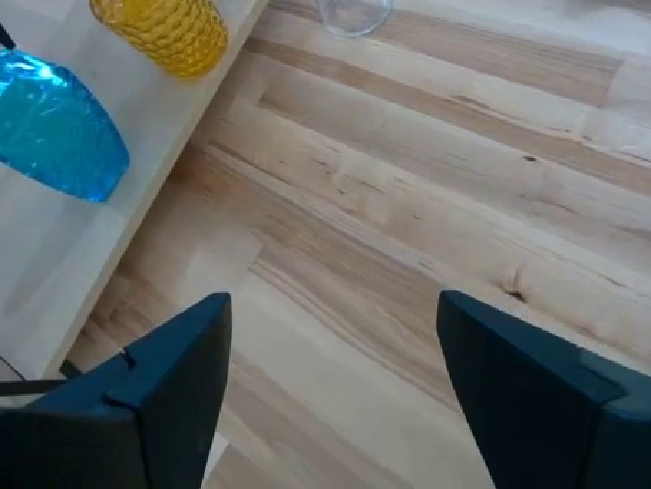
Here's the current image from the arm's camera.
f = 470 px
The arm's lateral step to align the jaws with the yellow vase at (152, 6) is 10.2 centimeters to the left.
For the jaws to point directly at the yellow vase at (152, 6), the camera frame direction is up.
To be level with the yellow vase at (152, 6), the gripper must still advance 22.5 centimeters.
